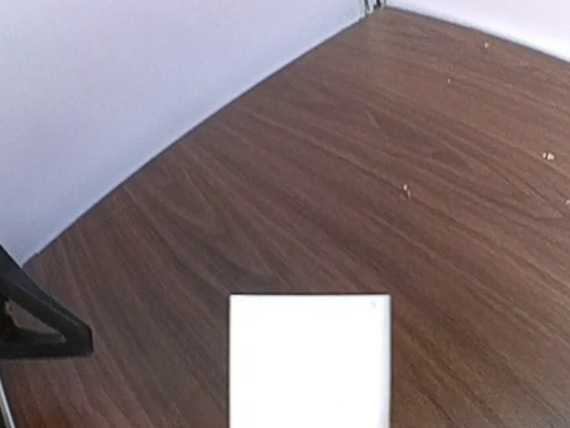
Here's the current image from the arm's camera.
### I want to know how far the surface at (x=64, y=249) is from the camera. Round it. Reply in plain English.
As far as I can tell, the surface at (x=64, y=249) is 47 cm from the camera.

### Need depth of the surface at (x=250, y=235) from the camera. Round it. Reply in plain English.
The surface at (x=250, y=235) has a depth from the camera of 40 cm.

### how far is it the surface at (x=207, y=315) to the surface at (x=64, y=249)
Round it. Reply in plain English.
The surface at (x=64, y=249) lies at a distance from the surface at (x=207, y=315) of about 22 cm.

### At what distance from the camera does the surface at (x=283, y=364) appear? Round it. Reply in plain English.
From the viewpoint of this photo, the surface at (x=283, y=364) is 8 cm away.

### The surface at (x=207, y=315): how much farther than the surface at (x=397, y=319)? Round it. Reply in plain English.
The depth of the surface at (x=207, y=315) exceeds that of the surface at (x=397, y=319) by 5 cm.

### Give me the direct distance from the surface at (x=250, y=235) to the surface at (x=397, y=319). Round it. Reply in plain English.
Taking depth into account, the surface at (x=250, y=235) and the surface at (x=397, y=319) are 15 cm apart.

